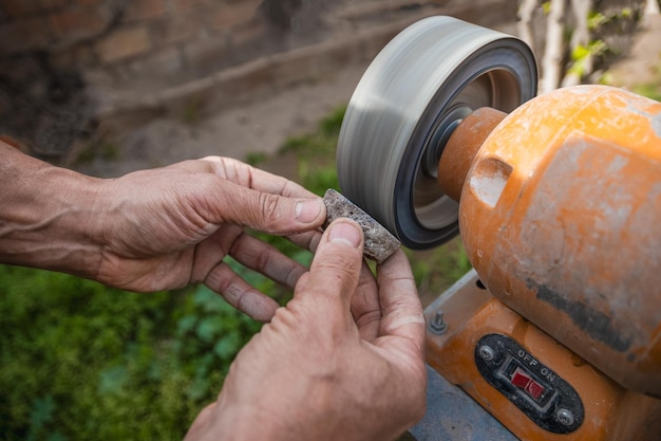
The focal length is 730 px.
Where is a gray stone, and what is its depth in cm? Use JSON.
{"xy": [365, 221], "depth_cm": 37.5}
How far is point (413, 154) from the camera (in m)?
0.386
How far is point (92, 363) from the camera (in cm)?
53.1
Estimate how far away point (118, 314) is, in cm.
55.1
